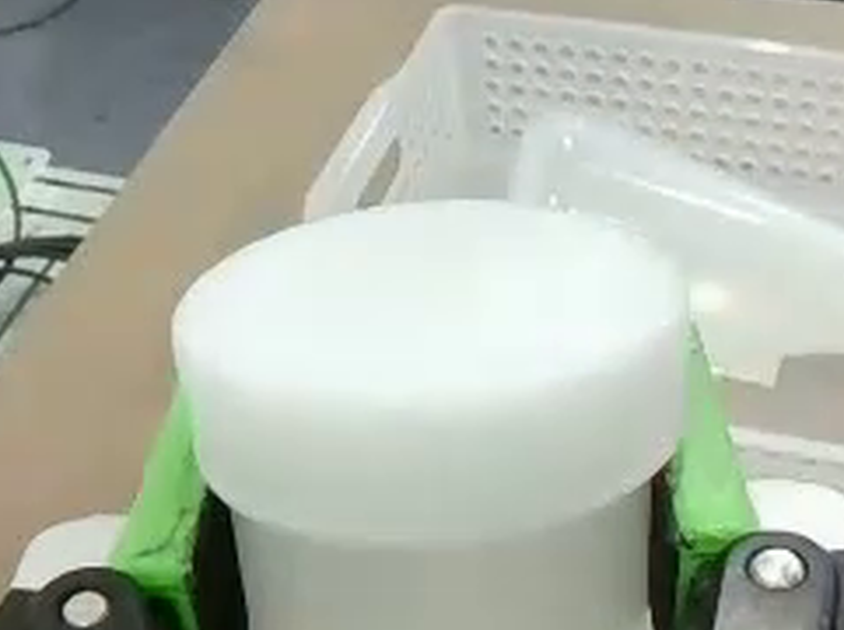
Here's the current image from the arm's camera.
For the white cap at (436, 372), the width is 1.8in.
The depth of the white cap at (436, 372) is 4.2in.
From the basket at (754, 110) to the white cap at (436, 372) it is 18.0in.
